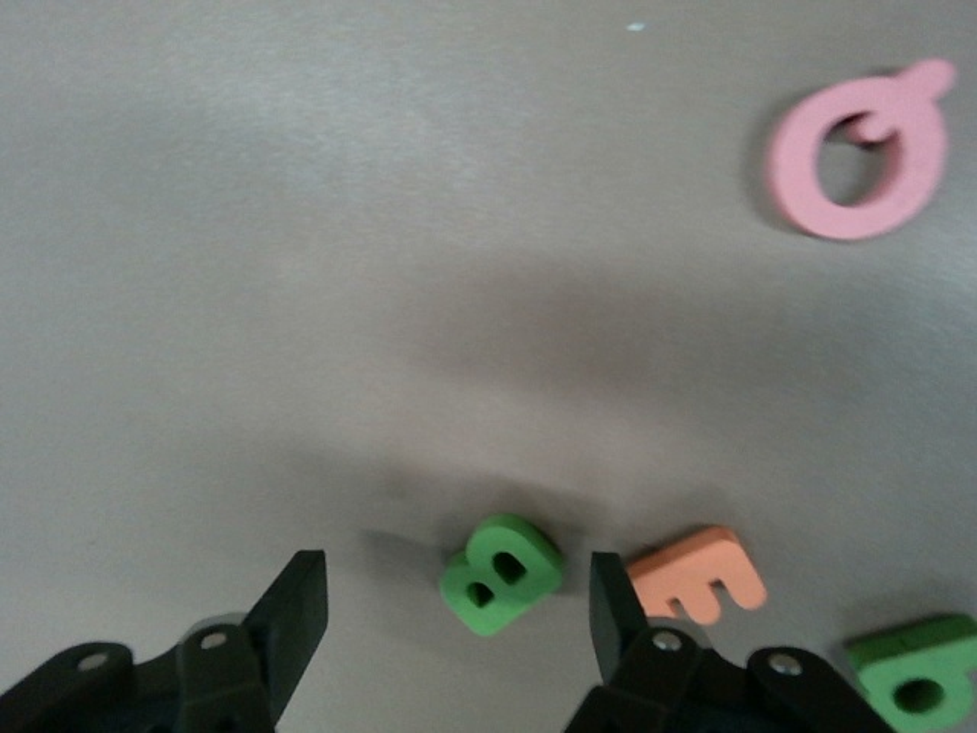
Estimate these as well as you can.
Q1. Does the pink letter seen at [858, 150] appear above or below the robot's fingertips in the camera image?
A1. The pink letter seen at [858, 150] appears above the robot's fingertips in the camera image.

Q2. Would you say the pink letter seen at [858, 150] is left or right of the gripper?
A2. My answer: right.

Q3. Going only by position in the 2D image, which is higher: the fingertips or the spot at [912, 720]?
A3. In the 2D image, the fingertips appear higher than the spot at [912, 720].

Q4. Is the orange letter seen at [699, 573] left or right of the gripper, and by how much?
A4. About 63 mm to the right, I think.

